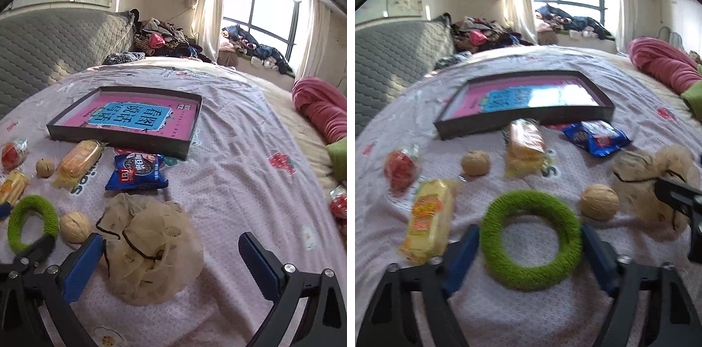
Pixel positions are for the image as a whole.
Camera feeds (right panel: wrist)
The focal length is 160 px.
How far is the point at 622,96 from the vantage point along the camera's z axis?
1.042 feet

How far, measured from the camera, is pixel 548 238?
0.117 meters

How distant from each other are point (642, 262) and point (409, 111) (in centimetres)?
57.4

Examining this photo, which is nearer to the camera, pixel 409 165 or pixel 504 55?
pixel 409 165

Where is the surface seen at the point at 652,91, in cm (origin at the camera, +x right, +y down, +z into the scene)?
(39.9, -27.5, 37.2)

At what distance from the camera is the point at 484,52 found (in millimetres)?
1222

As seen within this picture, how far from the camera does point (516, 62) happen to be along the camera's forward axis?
0.575 m

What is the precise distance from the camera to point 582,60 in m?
0.592

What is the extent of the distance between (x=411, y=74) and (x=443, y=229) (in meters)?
1.054

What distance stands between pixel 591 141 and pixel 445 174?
17.9 centimetres

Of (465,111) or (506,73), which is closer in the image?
(465,111)

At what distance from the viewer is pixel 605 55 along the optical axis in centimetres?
91.2

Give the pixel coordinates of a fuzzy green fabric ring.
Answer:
[532, 241]

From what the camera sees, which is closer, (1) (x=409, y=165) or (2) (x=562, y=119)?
(1) (x=409, y=165)

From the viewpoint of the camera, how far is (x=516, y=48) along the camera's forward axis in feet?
3.843

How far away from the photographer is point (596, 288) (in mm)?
86

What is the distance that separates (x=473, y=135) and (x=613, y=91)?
34.1 cm

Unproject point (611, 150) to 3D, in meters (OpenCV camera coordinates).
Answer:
(0.095, -0.028, 0.171)
